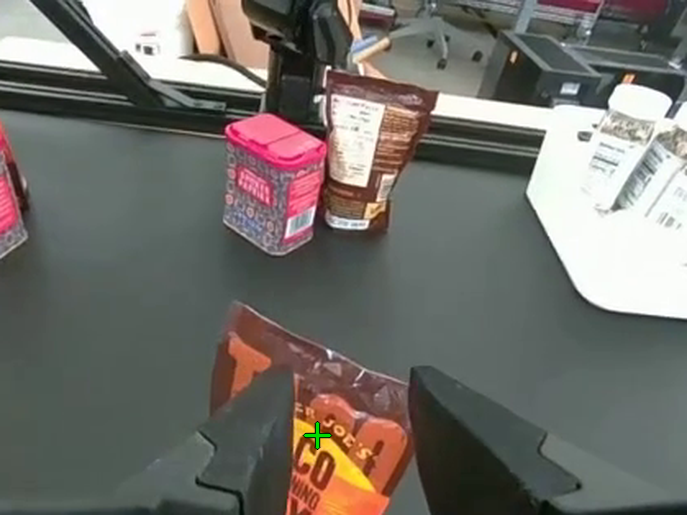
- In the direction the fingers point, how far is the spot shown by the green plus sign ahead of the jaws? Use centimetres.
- 6.4 cm
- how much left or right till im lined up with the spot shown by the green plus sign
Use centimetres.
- Left: 0.6 cm
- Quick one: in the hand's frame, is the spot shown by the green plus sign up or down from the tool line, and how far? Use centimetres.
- Down: 5.7 cm
